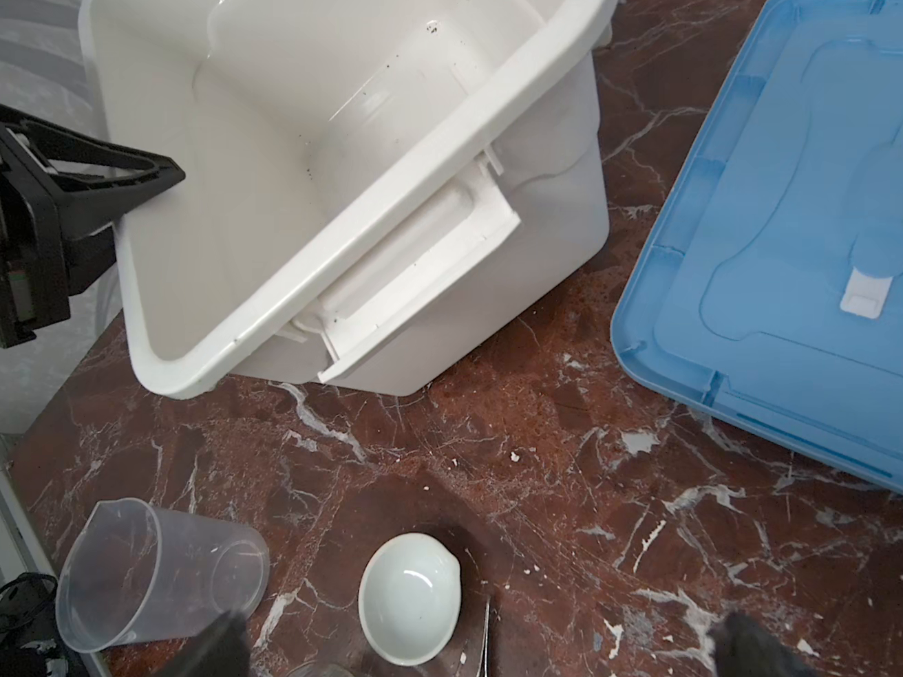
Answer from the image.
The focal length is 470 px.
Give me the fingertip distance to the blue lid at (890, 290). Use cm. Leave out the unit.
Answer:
30.4
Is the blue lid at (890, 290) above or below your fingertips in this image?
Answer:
above
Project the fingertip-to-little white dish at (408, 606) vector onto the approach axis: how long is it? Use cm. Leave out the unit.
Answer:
12.9
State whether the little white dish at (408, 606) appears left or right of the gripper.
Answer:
left
